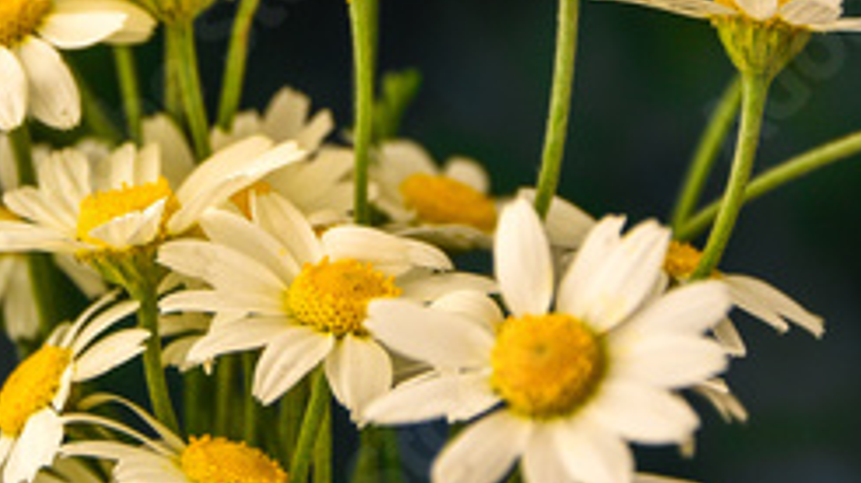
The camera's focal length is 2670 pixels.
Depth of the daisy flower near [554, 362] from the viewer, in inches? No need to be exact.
The range from the camera to the daisy flower near [554, 362] is 7 in.
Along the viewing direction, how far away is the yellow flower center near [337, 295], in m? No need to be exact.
The range from the camera to the yellow flower center near [337, 295] is 0.19 m.
